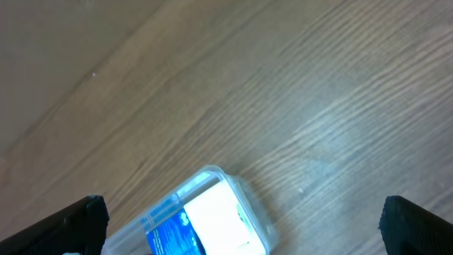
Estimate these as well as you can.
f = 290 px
[request] What's the remaining forward stroke to the container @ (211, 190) (metres)? No need to be exact. Digits only.
[reply] 0.25
[request] Exercise: find the lateral displacement from the fingertips to the container. Report lengths in metres. No need to be exact.
[reply] left by 0.04
